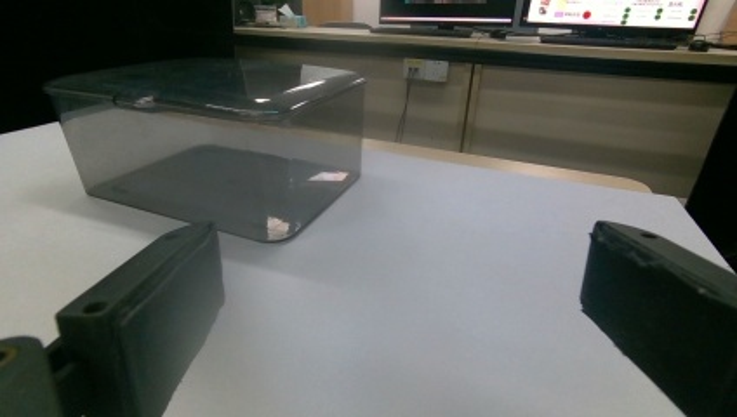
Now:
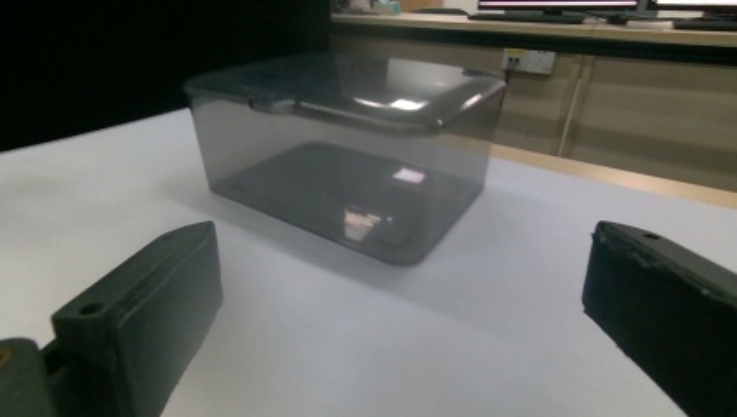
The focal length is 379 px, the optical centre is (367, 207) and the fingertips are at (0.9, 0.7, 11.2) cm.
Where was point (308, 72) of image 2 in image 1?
[179, 72]
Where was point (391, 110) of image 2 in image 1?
[248, 100]
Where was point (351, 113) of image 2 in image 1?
[210, 104]
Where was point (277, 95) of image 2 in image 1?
[141, 92]
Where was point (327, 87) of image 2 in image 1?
[193, 84]
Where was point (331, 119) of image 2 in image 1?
[192, 111]
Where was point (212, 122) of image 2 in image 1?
[82, 124]
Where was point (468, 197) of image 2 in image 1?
[344, 183]
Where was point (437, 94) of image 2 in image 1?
[295, 87]
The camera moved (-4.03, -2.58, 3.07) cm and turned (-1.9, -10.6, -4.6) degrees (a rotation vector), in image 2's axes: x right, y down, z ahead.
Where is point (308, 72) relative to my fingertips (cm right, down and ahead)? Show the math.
In image 1: (179, 72)
Lens distortion: small
Corrected for the turn = (179, 72) rotated by (1.9, 10.6, 4.6) degrees = (269, 56)
Shift in x = 269 - 308 = -39 px
Pixels from centre = 269 - 367 = -98 px
Depth = (focal length * move right - pixels from centre * move ahead) / shift = (379 * (-4.03) - (-98) * 3.07) / (-39) = (-1527.37 - (-300.86)) / (-39) = -1226.51 / (-39) = 31.4 cm
Right of the camera = (x - centre x) * depth / focal length = (308 - 367) * 31.4 / 379 = -4.9 cm
Down from the camera = (y - centre y) * depth / focal length = (72 - 207) * 31.4 / 379 = -11.2 cm
Offset = (right, down, depth) - fingertips = (-4.9, -11.2, 31.4) - (0.9, 0.7, 11.2) = (-5.8, -11.9, 20.2) cm
If I closed now, would that point be between the fingertips? no
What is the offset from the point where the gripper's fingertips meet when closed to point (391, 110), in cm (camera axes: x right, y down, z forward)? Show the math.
In image 1: (248, 100)
Lens distortion: small
Corrected for the turn = (248, 100) rotated by (1.9, 10.6, 4.6) degrees = (330, 84)
Shift in x = 330 - 391 = -61 px
Pixels from centre = 330 - 367 = -37 px
Depth = (focal length * move right - pixels from centre * move ahead) / shift = (379 * (-4.03) - (-37) * 3.07) / (-61) = (-1527.37 - (-113.59)) / (-61) = -1413.78 / (-61) = 23.2 cm
Right of the camera = (x - centre x) * depth / focal length = (391 - 367) * 23.2 / 379 = 1.5 cm
Down from the camera = (y - centre y) * depth / focal length = (110 - 207) * 23.2 / 379 = -5.9 cm
Offset = (right, down, depth) - fingertips = (1.5, -5.9, 23.2) - (0.9, 0.7, 11.2) = (0.6, -6.6, 12.0) cm
If I closed now, would that point be between the fingertips? no
